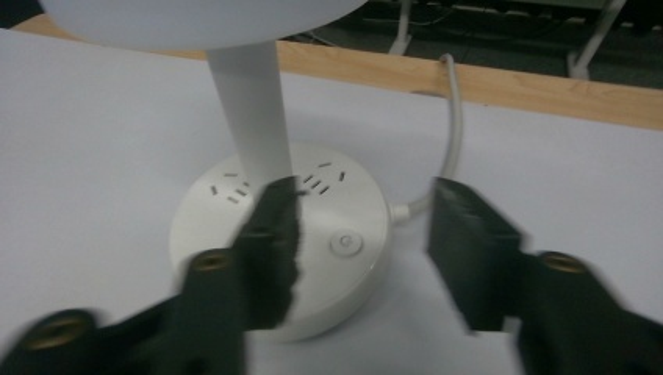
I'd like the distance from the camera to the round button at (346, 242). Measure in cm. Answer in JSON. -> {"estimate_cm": 16.7}
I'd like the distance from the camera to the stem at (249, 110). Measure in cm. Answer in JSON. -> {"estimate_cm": 12.1}
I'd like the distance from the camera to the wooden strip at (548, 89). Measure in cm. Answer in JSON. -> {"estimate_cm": 33.3}
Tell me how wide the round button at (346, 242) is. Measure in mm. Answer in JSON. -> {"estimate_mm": 16}
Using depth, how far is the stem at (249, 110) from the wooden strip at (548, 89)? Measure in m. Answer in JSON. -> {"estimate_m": 0.330}
